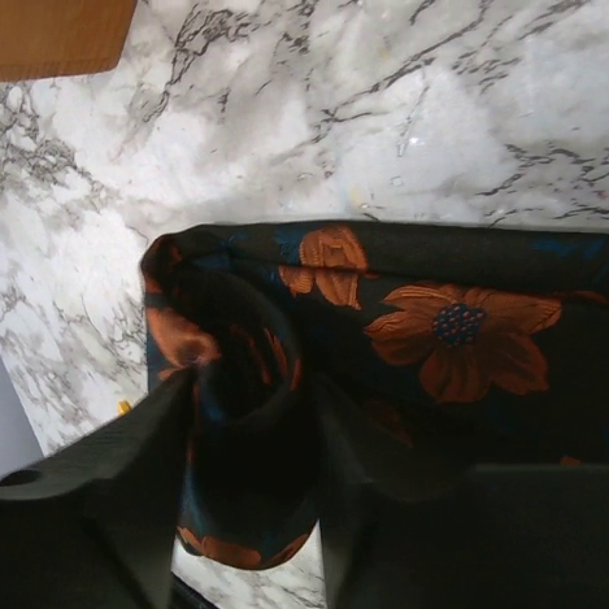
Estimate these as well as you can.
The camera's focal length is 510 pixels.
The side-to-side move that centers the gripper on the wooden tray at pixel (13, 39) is 3 inches left.
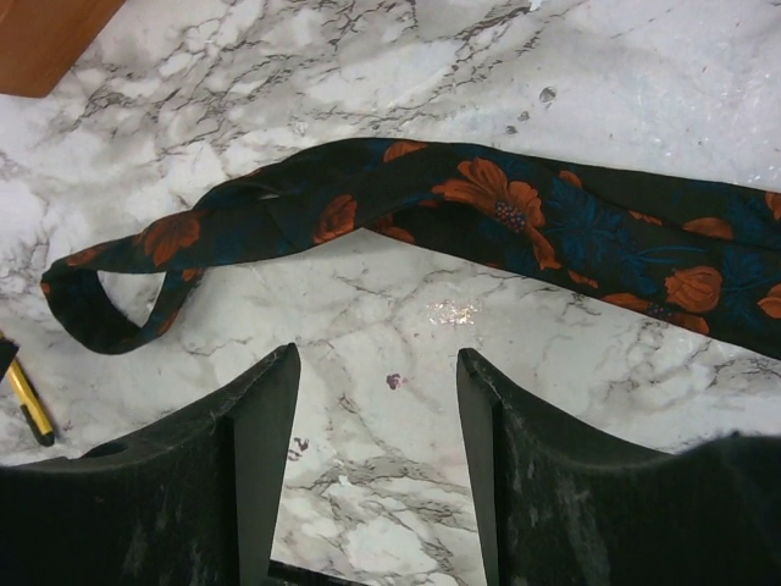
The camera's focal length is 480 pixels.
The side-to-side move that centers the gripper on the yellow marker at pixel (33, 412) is 11 inches left.
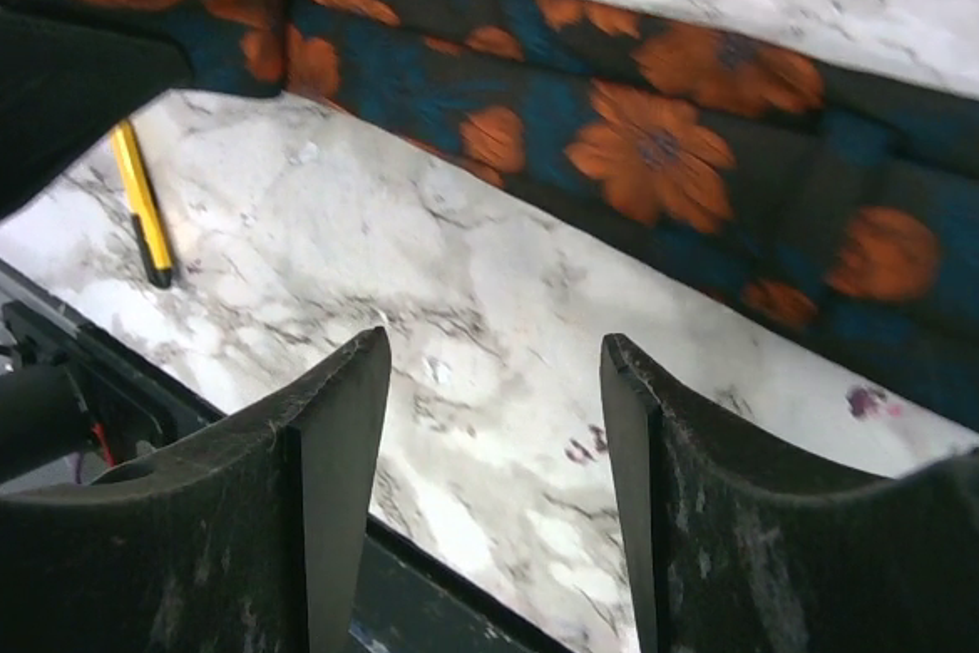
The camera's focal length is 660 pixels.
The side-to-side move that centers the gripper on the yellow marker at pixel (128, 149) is 7 inches left.
